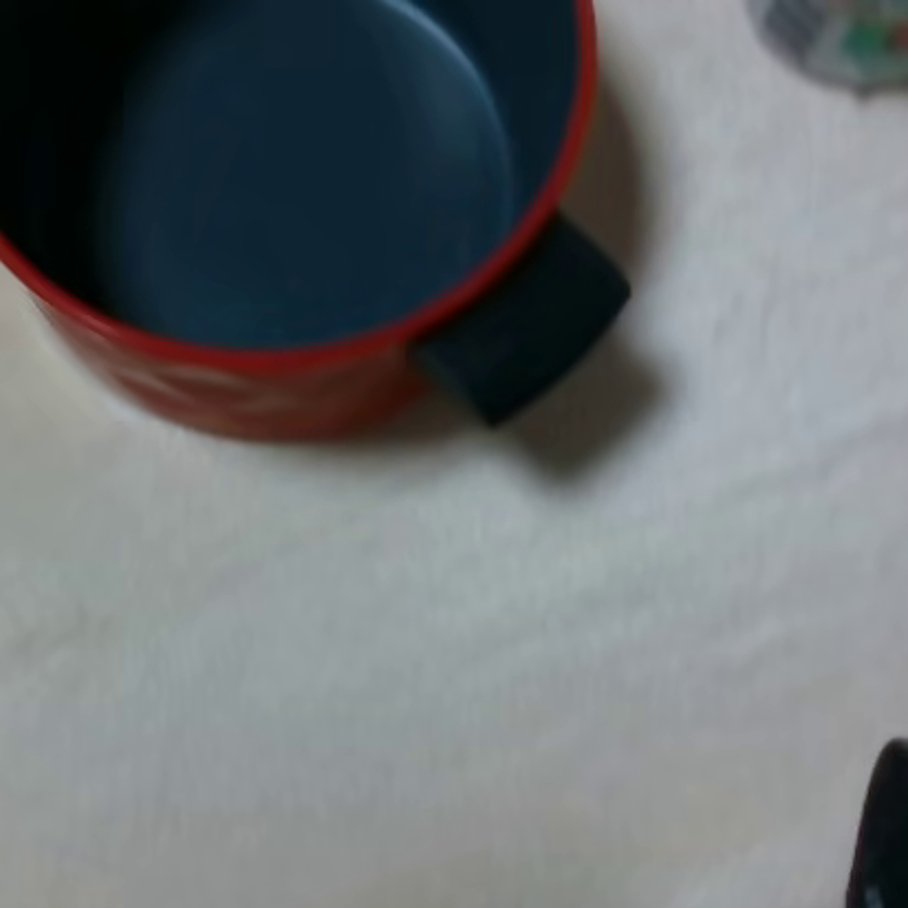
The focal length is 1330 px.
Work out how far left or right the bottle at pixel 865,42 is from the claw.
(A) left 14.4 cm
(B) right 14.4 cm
(B)
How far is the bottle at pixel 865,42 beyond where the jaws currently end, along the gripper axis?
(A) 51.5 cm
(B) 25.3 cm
(B)
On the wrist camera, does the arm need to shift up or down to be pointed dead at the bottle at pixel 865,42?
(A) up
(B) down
(A)
